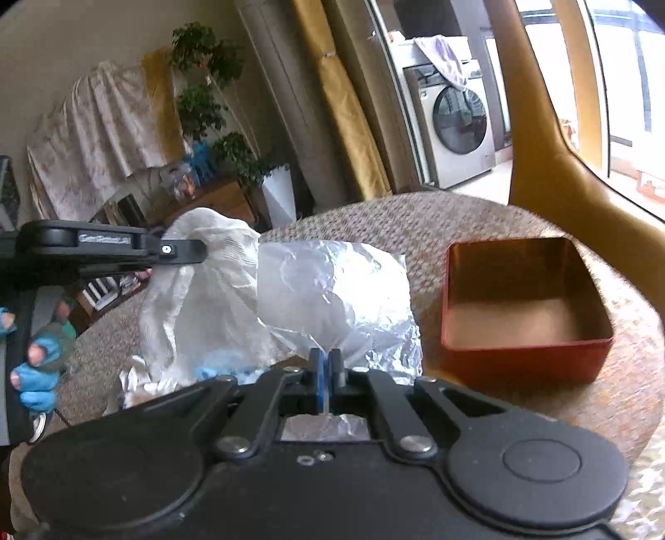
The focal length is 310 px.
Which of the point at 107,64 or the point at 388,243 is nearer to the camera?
the point at 388,243

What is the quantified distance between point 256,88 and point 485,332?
1.969m

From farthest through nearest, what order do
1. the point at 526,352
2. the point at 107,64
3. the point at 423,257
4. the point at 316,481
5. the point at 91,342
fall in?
the point at 107,64
the point at 91,342
the point at 423,257
the point at 526,352
the point at 316,481

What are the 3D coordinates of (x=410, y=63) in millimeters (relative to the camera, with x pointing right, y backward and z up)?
(487, -1435, 1301)

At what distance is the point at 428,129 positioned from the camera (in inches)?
64.64

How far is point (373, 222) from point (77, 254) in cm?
59.3

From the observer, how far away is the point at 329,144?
1753 mm

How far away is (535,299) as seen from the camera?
0.333m

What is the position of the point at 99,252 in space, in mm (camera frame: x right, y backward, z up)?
(-137, -148, 19)

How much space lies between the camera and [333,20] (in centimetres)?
123.5

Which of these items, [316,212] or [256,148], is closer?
[256,148]

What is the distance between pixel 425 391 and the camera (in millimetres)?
82

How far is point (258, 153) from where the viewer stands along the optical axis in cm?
186.3

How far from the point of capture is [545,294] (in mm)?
332

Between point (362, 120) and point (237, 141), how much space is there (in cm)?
80.8

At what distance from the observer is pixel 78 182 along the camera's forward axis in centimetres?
152.9

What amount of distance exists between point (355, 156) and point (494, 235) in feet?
4.434

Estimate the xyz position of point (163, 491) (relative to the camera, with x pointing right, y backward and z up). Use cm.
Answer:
(-3.0, -4.1, -3.7)

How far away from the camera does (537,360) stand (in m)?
0.230

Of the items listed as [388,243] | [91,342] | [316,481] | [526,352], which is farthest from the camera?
[91,342]

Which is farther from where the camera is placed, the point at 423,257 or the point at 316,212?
the point at 316,212

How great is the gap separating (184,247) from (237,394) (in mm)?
161

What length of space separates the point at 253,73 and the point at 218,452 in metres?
2.107
